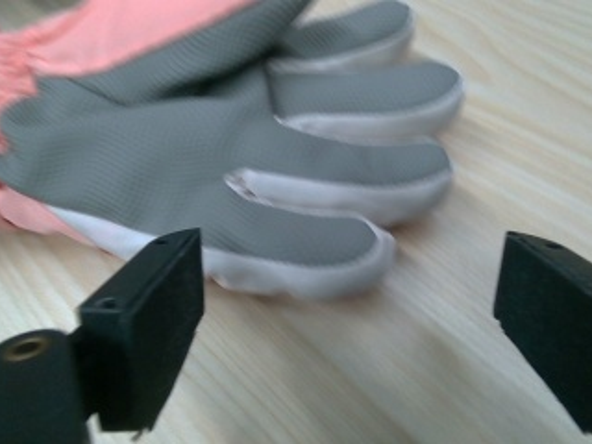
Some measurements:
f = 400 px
Tell me the distance between pixel x=402, y=32 and pixel x=60, y=156.
(A) 4.9 in
(B) 13.9 in
(C) 8.3 in
(D) 2.9 in
A
From where this photo was taken, how far away is pixel x=200, y=56?
(A) 1.7 in
(B) 2.9 in
(C) 8.6 in
(D) 5.0 in
D
In this picture, how far from the camera is pixel x=555, y=185?
(A) 10.3 in
(B) 35.0 in
(C) 5.6 in
(D) 19.0 in
C
is pixel x=493, y=383 closer than 2 in to the camera
(A) No
(B) Yes
A
Assess if pixel x=189, y=208 is at a larger distance from the camera than pixel x=402, y=32.
(A) No
(B) Yes
A
